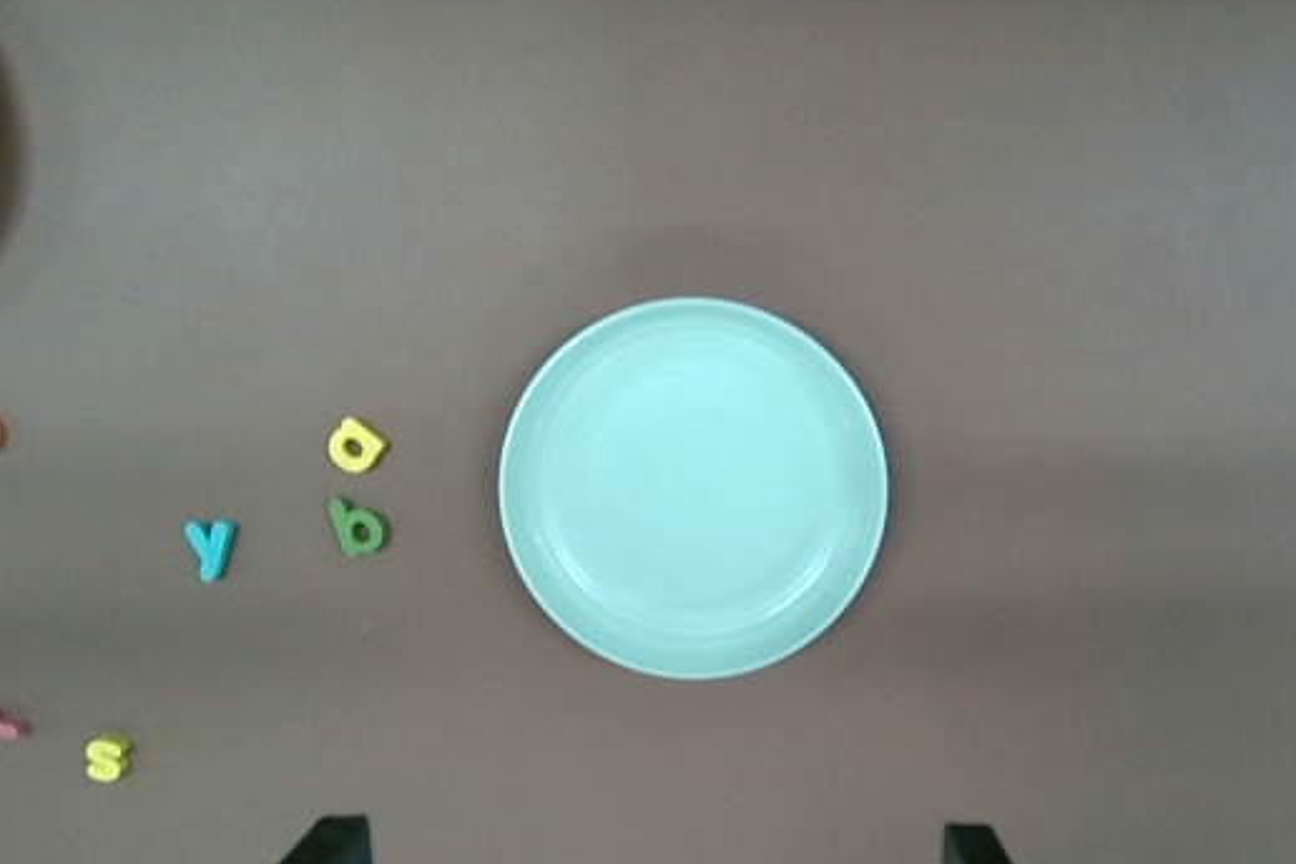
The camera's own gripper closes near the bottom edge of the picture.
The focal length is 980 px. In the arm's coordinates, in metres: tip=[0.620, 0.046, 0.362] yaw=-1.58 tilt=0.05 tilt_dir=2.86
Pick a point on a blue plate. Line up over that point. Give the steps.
Blue plate: pixel (691, 460)
Going straight down, the gripper lands at: (711, 492)
Offset right in the image ≈ -0.010 m
Offset up in the image ≈ 0.017 m
Image right, in the arm's axes = (cos(yaw), sin(yaw)) = (cos(-1.58), sin(-1.58)) = (-0.009, -1.000)
Image up, in the arm's axes = (-sin(yaw), cos(yaw)) = (1.000, -0.009)
Move = offset right * image right + offset up * image up = -0.010 * (-0.009, -1.000) + 0.017 * (1.000, -0.009) = (0.017, 0.010) m
Goal = tip + move = (0.620, 0.046) + (0.017, 0.010) = (0.637, 0.056) m
Length of the move = sqrt(0.017^2 + 0.010^2) = 0.01972 m
Already lined up (within 0.02 m)? 0.01972 < 0.02, so yes
